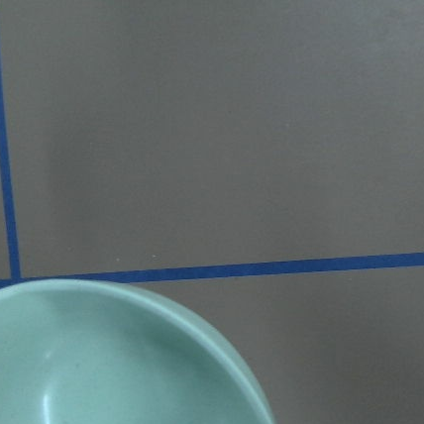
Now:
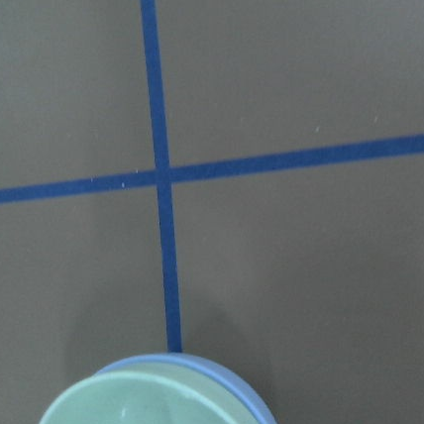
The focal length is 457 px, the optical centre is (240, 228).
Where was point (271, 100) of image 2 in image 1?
[89, 235]
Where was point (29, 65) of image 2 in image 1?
out of view
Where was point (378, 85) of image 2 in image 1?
[156, 231]
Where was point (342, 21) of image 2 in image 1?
[133, 186]
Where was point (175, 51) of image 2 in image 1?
[24, 194]
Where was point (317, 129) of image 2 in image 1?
[118, 257]
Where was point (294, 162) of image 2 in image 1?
[103, 279]
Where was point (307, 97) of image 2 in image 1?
[112, 235]
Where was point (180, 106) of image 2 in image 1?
[28, 234]
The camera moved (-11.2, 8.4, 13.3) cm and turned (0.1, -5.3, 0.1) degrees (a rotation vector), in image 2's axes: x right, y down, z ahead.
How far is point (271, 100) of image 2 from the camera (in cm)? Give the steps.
Match in image 1: (89, 235)
Lens distortion: small
With the camera's turn undone = (89, 235) rotated by (-0.1, 5.3, -0.1) degrees = (135, 236)
Parallax in x = 135 − 271 = -136 px
Pixels from centre = 135 − 240 = -105 px
Depth = (focal length × move right − pixels from centre × move ahead) / parallax = (457 × (-11.2) − (-105) × 13.3) / (-136) = (-5118.4 − (-1396.5)) / (-136) = -3721.9 / (-136) = 27.4 cm
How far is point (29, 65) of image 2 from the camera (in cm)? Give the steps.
Match in image 1: out of view, so can't triangulate
Depth by eye ≈ 31.7 cm
